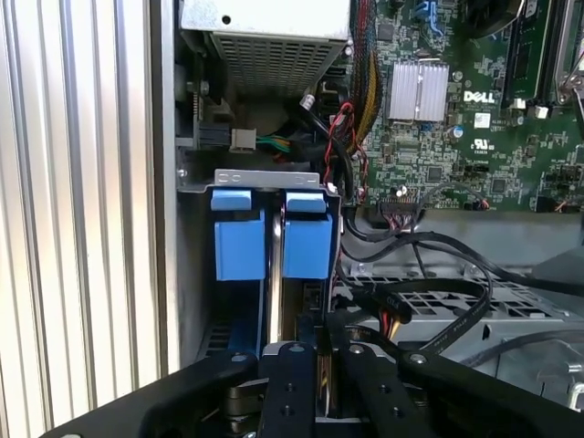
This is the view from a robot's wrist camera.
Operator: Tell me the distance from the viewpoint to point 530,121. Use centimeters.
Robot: 29.6
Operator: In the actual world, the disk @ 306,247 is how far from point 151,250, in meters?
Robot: 0.206
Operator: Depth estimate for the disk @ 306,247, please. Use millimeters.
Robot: 159
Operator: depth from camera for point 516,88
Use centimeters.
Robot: 27.7
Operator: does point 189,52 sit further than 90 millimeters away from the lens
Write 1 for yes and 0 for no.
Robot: 1
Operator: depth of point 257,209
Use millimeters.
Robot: 159
